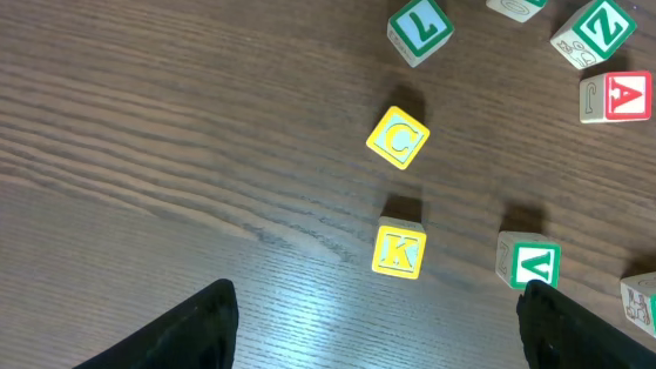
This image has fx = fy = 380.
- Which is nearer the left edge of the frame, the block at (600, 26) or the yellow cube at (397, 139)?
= the yellow cube
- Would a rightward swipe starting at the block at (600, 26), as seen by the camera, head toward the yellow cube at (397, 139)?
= no
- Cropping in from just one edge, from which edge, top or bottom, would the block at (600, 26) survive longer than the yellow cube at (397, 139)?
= bottom
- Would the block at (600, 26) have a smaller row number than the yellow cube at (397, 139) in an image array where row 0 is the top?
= yes
